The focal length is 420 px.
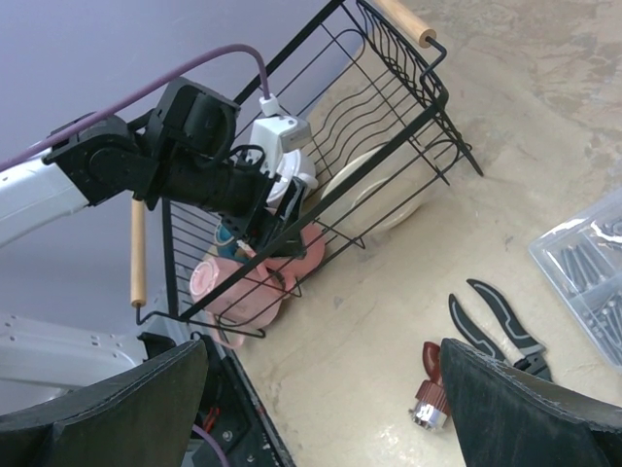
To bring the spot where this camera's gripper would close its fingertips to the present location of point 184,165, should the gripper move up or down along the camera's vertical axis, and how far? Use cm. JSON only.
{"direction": "up", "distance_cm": 10.3}

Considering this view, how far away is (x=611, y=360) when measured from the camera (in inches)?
12.67

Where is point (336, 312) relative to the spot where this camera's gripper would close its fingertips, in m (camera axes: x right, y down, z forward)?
(0.032, 0.070, 0.426)

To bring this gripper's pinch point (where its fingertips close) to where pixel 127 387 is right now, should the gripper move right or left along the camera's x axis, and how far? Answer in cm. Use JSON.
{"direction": "left", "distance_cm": 4.3}

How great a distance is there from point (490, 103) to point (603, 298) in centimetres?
29.9

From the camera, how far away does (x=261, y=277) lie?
21.97 inches

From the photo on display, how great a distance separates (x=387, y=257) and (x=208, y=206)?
23.9 centimetres

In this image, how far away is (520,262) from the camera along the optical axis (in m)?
0.440

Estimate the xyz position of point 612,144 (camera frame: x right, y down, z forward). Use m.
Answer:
(0.314, -0.093, 0.425)

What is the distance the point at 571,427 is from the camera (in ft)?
0.215

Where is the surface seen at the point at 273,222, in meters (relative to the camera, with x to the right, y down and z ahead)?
(-0.043, -0.013, 0.489)

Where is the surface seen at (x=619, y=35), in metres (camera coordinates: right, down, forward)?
(0.353, -0.227, 0.468)

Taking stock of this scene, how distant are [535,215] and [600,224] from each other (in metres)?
0.070

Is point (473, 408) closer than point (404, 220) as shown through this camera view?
Yes

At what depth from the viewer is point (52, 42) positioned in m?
0.589

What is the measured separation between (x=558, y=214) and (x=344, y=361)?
0.301 meters

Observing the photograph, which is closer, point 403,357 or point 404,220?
point 403,357

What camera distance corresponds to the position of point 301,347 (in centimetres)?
58.9

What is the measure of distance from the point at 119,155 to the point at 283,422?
0.392 meters

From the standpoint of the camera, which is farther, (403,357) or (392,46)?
(392,46)

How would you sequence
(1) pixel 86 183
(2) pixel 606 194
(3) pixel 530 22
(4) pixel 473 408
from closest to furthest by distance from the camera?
(4) pixel 473 408 < (1) pixel 86 183 < (2) pixel 606 194 < (3) pixel 530 22

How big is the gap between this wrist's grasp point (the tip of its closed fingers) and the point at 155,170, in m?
0.300

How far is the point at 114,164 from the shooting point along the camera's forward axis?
375mm

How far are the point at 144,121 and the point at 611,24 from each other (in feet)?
1.745

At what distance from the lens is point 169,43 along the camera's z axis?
658 mm

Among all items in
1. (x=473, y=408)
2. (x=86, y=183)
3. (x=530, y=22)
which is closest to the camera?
(x=473, y=408)

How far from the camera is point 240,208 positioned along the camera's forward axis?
0.476m
